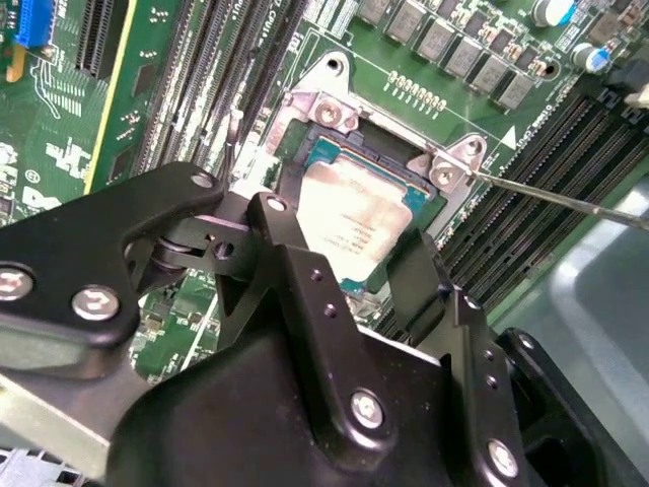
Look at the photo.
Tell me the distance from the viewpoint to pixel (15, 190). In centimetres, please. ~15.5 cm
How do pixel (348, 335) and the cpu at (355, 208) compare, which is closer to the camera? Pixel (348, 335)
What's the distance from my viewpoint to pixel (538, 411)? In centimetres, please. ~10.2 cm
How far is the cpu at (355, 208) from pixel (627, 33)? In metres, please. ~0.100 m
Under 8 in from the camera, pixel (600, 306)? Yep
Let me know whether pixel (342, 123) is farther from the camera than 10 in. Nope
